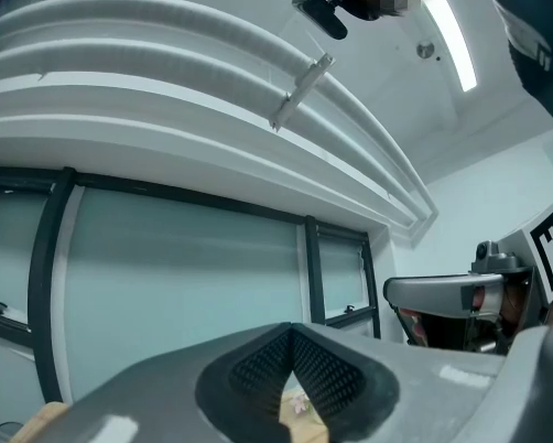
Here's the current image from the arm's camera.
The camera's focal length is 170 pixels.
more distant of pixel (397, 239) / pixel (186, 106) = pixel (397, 239)
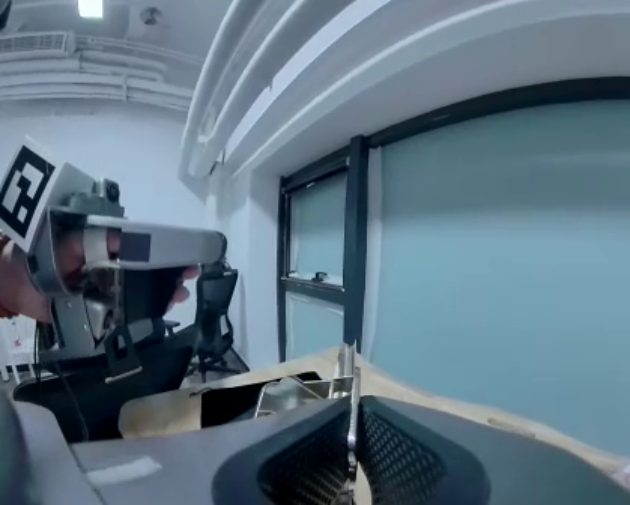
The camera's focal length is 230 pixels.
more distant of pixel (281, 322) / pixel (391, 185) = pixel (281, 322)
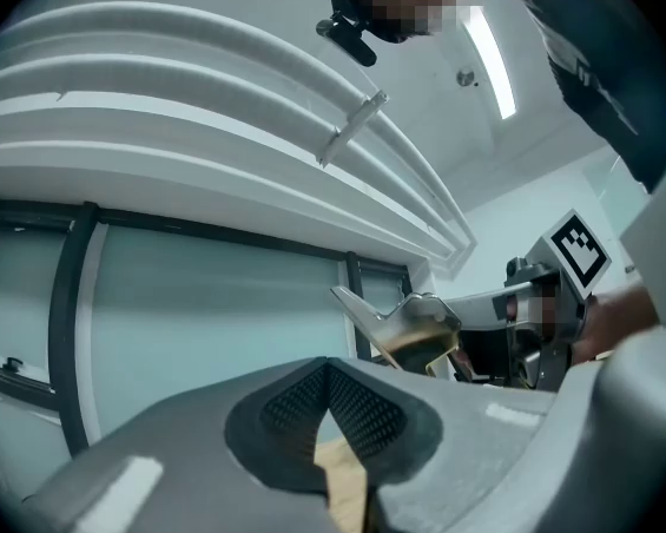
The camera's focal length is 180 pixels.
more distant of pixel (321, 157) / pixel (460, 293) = pixel (460, 293)
